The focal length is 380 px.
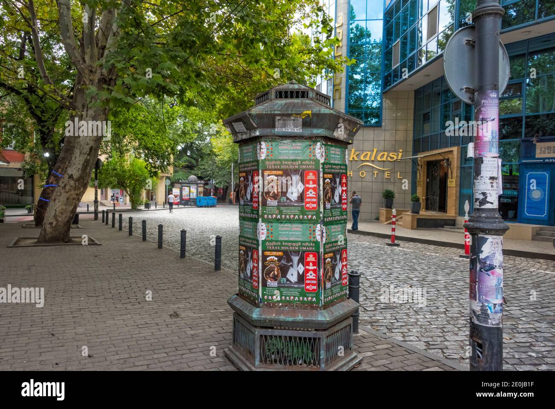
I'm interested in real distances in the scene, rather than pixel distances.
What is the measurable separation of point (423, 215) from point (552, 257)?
7473mm

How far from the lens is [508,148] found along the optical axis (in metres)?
15.7

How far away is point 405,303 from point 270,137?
433 centimetres

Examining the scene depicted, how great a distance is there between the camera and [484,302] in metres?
3.07

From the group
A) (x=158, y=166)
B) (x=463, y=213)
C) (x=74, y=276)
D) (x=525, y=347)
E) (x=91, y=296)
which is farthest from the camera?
(x=158, y=166)

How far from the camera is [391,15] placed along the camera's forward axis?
77.9ft

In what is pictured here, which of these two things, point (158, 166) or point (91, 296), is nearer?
point (91, 296)

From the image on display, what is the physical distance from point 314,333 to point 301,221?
1119mm

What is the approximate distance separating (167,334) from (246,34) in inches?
321

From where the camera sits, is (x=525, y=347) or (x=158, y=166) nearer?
(x=525, y=347)

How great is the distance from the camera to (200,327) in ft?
17.4

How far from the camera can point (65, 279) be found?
7.98 m

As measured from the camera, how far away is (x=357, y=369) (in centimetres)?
402

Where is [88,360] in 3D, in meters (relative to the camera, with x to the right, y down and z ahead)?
(-2.08, 1.72, 4.17)

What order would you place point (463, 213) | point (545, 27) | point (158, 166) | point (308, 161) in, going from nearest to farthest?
point (308, 161) < point (545, 27) < point (463, 213) < point (158, 166)

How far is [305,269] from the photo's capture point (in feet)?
12.8

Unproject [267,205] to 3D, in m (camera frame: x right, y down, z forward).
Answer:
(-0.11, 0.01, 3.94)

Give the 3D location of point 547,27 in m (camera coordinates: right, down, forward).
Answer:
(9.80, -6.43, 13.74)

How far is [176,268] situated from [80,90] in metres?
7.36

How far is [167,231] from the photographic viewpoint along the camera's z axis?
18.0 metres

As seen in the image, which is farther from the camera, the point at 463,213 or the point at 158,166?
the point at 158,166

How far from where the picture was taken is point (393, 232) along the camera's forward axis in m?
14.1
